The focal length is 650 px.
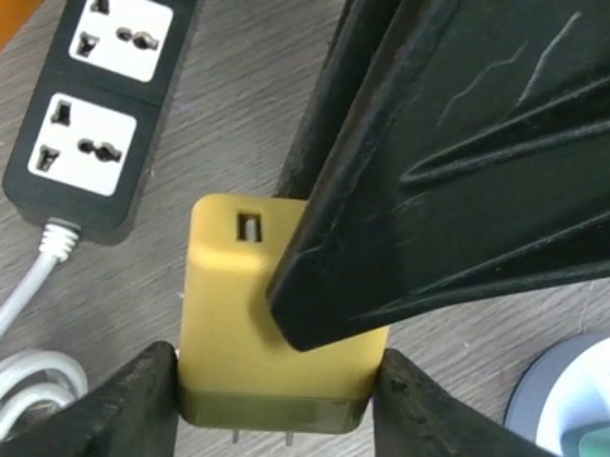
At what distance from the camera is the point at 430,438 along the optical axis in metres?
0.088

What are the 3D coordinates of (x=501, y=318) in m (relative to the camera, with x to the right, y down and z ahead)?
(0.092, 0.043, 0.304)

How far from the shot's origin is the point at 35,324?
0.878 feet

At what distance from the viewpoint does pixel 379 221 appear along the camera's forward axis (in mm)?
103

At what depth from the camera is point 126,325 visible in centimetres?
27.4

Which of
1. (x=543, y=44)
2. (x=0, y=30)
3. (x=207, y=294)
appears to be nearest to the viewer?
(x=543, y=44)

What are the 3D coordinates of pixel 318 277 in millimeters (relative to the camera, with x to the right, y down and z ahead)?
(2, 8, 107)

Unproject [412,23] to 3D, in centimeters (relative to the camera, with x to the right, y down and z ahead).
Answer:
(1.4, -2.7, 8.8)

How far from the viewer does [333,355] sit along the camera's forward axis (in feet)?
0.414

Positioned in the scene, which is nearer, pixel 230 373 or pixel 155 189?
pixel 230 373

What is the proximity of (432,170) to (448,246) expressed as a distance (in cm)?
1.4

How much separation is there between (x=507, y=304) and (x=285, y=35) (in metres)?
0.164

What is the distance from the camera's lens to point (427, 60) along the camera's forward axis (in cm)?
8.9

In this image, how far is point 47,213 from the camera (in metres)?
0.246

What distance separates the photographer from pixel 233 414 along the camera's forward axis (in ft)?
0.440

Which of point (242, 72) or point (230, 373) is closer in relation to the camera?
point (230, 373)

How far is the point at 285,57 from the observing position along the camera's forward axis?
310 mm

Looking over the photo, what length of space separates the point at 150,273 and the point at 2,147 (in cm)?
8.4

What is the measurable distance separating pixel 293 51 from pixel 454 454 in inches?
10.10

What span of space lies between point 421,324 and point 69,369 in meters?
0.155

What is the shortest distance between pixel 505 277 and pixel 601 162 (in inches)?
0.88

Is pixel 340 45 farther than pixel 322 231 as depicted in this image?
Yes

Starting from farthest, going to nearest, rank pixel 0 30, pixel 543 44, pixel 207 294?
pixel 0 30, pixel 207 294, pixel 543 44
